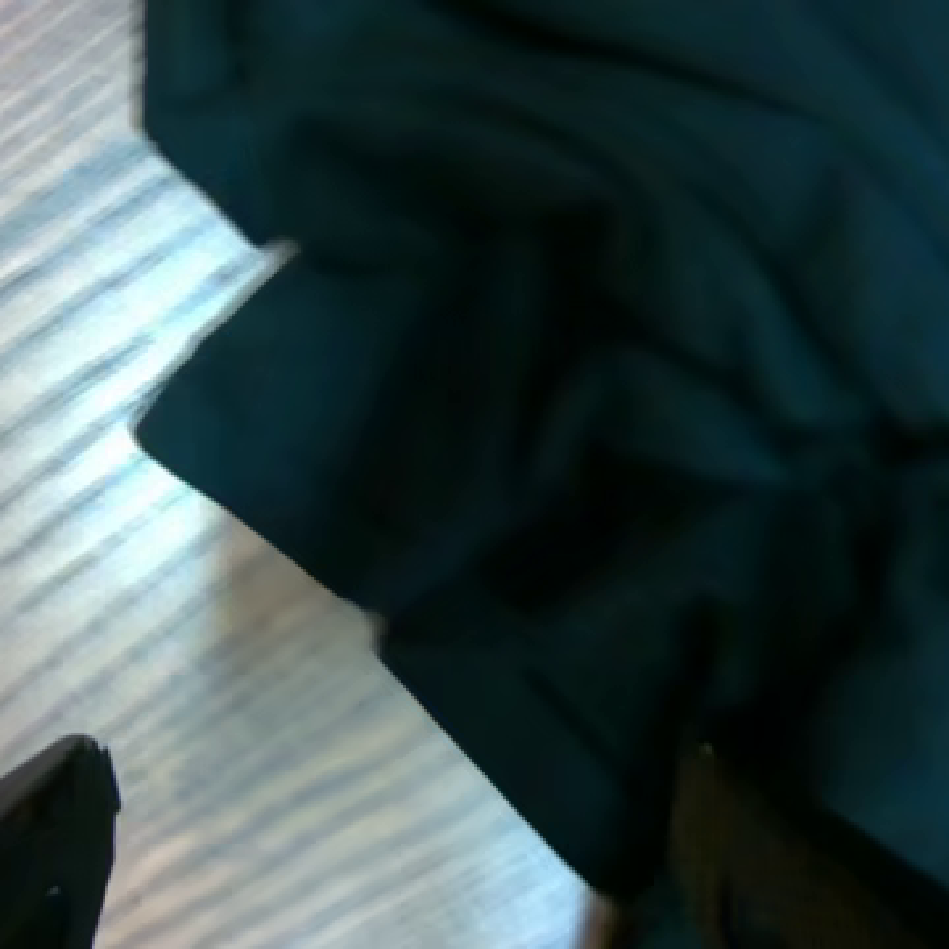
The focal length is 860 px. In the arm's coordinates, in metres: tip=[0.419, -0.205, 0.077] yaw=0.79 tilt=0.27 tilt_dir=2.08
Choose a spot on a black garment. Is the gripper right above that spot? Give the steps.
Black garment: at (720, 391)
Spot straight below the gripper: (365, 580)
Error right in the picture ≈ 0.065 m
Error up in the picture ≈ 0.039 m
Picture right, in the arm's axes = (cos(yaw), sin(yaw)) = (cos(0.79), sin(0.79)) = (0.704, 0.710)
Picture up, in the arm's axes = (-sin(yaw), cos(yaw)) = (-0.710, 0.704)
Move = error right × picture right + error up × picture up = 0.065 × (0.704, 0.710) + 0.039 × (-0.710, 0.704) = (0.018, 0.074) m
New position = tip + move = (0.419, -0.205) + (0.018, 0.074) = (0.437, -0.131) m
Length of the move = √(0.018² + 0.074²) = 0.076 m
Lined up (within 0.02 m)? 0.076 ≥ 0.02, so no
